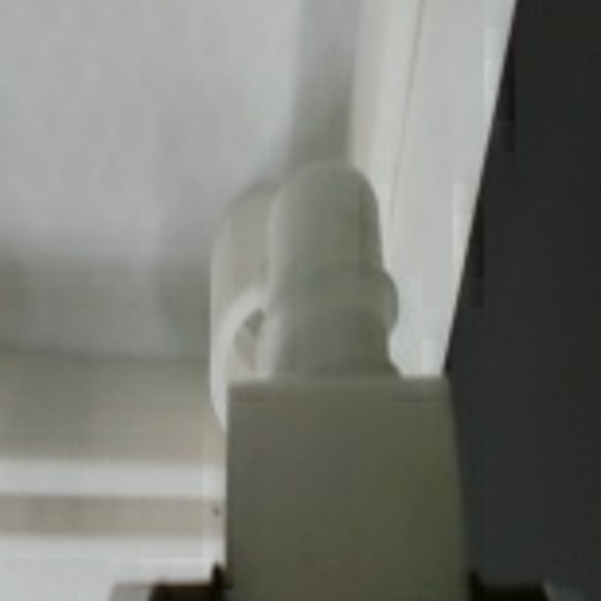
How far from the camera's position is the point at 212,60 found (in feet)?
0.476

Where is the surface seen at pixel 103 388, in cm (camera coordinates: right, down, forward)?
(-5.1, 1.3, 16.0)

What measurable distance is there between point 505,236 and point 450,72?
56mm

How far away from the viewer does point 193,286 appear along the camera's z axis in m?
0.164

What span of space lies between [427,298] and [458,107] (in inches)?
1.14

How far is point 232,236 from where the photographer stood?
0.500ft

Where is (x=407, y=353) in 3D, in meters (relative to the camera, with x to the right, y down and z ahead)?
(0.027, 0.008, 0.157)

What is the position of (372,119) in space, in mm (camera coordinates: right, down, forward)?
(16, -23, 137)

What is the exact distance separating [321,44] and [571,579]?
6.35 inches

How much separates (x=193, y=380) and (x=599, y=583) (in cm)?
16.8

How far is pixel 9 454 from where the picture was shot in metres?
0.146

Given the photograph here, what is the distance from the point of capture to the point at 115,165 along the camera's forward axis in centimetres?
15.0

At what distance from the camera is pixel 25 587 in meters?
0.163

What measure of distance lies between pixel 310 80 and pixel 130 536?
0.266 feet

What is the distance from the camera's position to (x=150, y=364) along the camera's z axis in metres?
0.167

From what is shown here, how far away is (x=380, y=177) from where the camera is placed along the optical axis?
0.139 m

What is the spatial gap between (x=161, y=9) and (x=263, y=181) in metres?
0.034

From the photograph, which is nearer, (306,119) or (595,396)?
(306,119)

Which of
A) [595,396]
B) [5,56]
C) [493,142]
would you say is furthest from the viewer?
[595,396]

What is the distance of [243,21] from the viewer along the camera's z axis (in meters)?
0.143

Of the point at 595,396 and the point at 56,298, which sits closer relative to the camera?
the point at 56,298

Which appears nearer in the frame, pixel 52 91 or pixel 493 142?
pixel 52 91

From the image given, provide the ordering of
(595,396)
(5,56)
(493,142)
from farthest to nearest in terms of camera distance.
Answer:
(595,396)
(493,142)
(5,56)
